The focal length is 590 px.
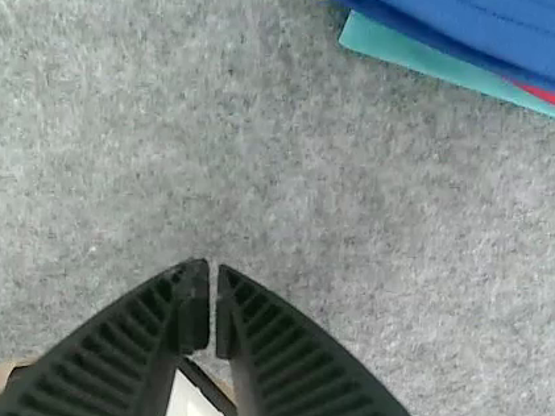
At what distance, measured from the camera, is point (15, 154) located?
0.22m

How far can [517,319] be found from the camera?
0.26 metres

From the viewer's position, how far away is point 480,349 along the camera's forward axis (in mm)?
261

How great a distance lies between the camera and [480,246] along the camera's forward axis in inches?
9.70

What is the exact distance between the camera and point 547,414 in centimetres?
27.5

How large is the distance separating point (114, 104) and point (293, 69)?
0.220ft

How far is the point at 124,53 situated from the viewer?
0.684 ft

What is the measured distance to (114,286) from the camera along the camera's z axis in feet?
0.77

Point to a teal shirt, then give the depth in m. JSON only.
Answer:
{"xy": [410, 53], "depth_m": 0.202}

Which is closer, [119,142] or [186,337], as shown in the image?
[186,337]

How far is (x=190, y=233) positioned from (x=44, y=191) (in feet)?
0.19

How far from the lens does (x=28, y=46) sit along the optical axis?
0.20m

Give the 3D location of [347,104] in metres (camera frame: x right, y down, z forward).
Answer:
(0.026, -0.039, 0.222)

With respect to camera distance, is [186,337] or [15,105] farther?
[15,105]

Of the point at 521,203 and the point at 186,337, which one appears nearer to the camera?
the point at 186,337

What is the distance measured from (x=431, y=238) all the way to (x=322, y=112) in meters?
0.07

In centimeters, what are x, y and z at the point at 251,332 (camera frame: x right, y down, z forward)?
(-0.5, 2.4, 11.4)
